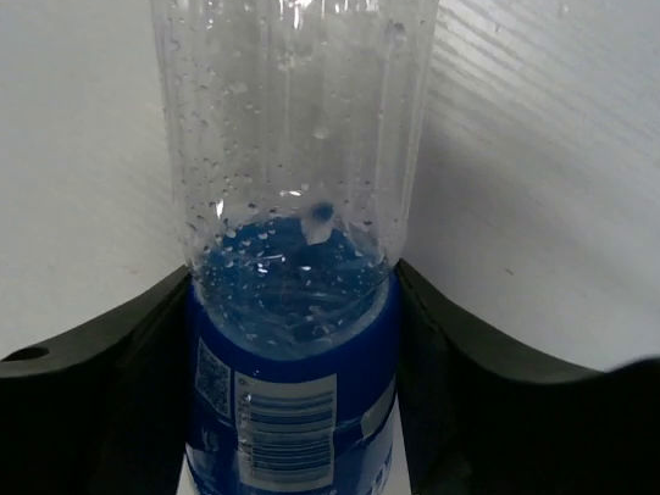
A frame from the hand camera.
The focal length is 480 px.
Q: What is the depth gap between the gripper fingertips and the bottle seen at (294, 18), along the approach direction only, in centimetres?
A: 4.6 centimetres
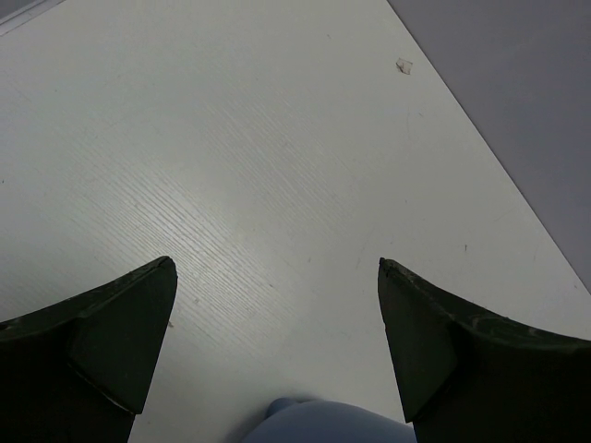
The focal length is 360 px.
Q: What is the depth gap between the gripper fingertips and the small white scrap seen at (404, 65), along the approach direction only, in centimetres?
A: 39.7 centimetres
